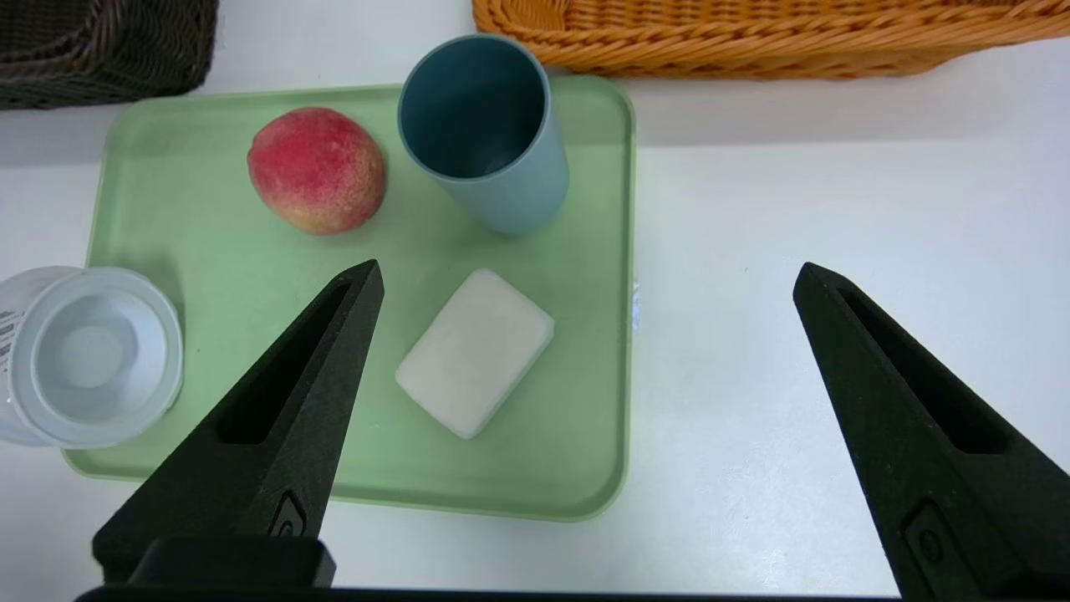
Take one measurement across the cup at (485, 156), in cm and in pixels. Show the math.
Real span ≈ 10.8 cm
Edges: (458, 38), (504, 233)
Apparent span = √((504 - 458)² + (233 - 38)²) = 200 px
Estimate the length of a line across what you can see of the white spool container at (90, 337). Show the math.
Real span ≈ 10.2 cm
Edges: (91, 268), (91, 446)
Apparent span = 446 - 268 = 178 px
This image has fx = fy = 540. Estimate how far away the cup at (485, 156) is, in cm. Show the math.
Depth = focal length · real span / apparent span = 540 · 10.8 / 200 = 29.2 cm
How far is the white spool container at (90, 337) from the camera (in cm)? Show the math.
Depth = focal length · real span / apparent span = 540 · 10.2 / 178 = 30.9 cm
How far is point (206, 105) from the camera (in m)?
0.394
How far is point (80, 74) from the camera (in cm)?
32.8
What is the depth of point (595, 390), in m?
0.320
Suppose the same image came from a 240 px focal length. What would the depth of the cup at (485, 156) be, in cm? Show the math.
Depth = focal length · real span / apparent span = 240 · 10.8 / 200 = 13.0 cm
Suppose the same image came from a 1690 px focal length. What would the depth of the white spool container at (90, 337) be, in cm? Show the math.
Depth = focal length · real span / apparent span = 1690 · 10.2 / 178 = 96.8 cm
